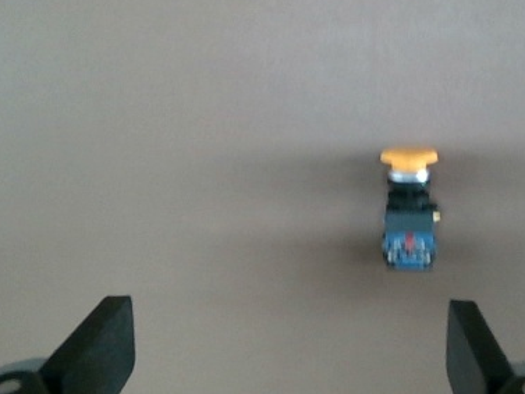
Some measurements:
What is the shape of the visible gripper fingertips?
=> The fingertips are wedge-shaped, each with a slanted edge.
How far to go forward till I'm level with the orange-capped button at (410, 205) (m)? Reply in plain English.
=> 0.195 meters or so.
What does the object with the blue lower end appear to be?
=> A push-button switch
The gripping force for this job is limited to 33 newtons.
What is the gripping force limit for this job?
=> The gripping force limit is 33 newtons.
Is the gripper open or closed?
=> Open
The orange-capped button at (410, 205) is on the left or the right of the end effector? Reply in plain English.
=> Right, no doubt.
